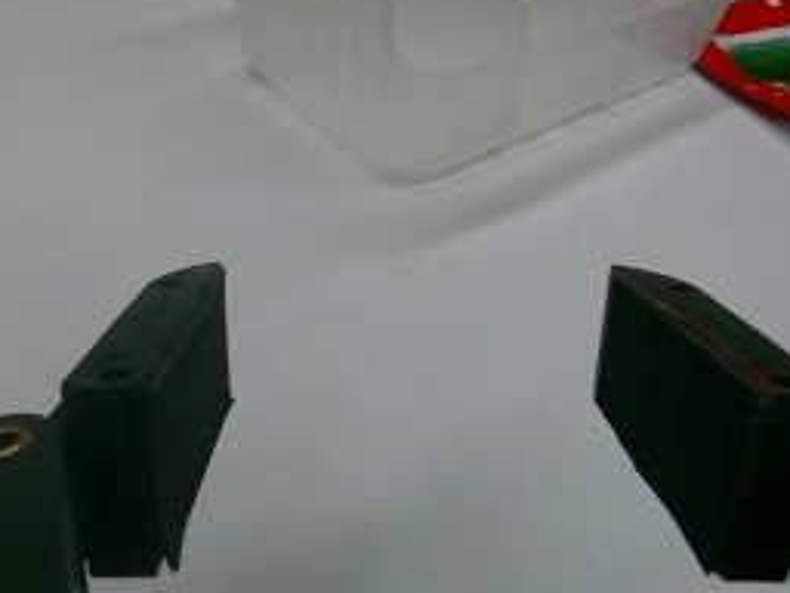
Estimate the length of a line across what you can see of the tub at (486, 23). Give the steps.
True size ≈ 23.3 cm
Opposite edges: (242, 43), (708, 43)
Size in the image = 708 - 242 = 466 px
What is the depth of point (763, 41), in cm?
38.0
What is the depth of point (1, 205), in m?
0.243
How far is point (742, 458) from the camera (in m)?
0.071
